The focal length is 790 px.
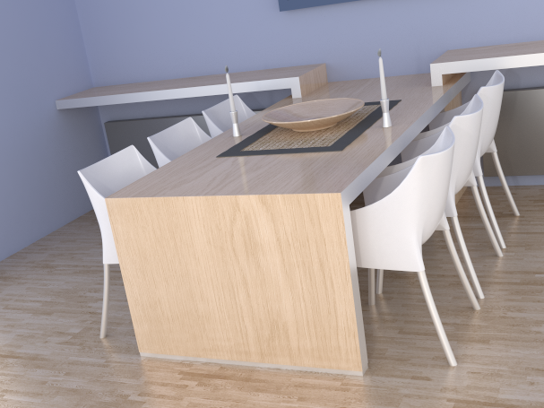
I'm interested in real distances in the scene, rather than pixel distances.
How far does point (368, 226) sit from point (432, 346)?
0.57 m

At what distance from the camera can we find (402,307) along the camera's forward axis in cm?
348

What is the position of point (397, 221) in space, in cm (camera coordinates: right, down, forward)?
(45, 7, 288)

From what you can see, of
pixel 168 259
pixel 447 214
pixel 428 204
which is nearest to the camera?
pixel 428 204

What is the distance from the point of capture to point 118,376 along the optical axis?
10.6ft

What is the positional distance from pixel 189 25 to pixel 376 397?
3.34 metres

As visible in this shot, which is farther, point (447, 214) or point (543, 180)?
point (543, 180)

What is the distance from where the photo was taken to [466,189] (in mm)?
4949

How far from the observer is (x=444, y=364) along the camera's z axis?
2.96 meters

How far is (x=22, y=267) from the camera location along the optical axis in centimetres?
477

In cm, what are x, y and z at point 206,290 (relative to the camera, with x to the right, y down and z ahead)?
(-26, 34, 312)

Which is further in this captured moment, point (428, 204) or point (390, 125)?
point (390, 125)

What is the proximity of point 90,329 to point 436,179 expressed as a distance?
1816 millimetres

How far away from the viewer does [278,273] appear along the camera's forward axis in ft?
9.72

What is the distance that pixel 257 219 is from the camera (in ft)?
9.59

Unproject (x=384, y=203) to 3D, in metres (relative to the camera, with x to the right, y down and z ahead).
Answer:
(0.40, 0.00, 2.88)

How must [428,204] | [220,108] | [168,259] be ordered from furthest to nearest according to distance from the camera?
[220,108] → [168,259] → [428,204]

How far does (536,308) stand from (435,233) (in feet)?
3.46

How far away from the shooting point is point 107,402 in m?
3.03

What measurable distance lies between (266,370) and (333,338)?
1.08 ft

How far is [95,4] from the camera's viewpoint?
5640mm

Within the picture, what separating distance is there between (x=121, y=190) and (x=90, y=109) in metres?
2.75
